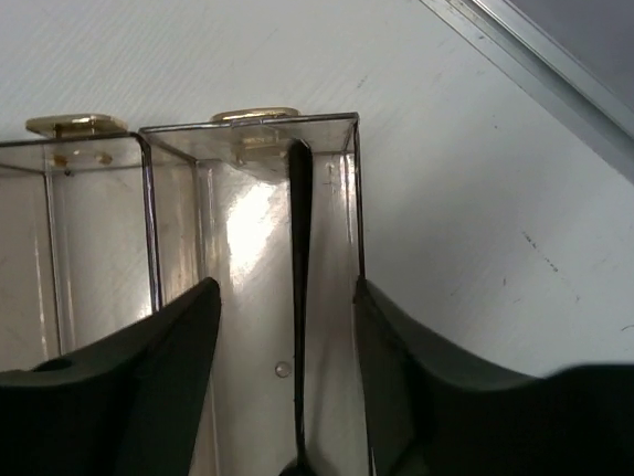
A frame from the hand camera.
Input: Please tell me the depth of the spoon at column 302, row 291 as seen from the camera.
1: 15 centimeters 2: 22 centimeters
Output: 2: 22 centimeters
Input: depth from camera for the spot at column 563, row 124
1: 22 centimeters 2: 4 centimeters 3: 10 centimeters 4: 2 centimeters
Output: 1: 22 centimeters
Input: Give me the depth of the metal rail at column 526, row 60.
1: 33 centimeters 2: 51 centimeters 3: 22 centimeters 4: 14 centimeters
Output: 3: 22 centimeters
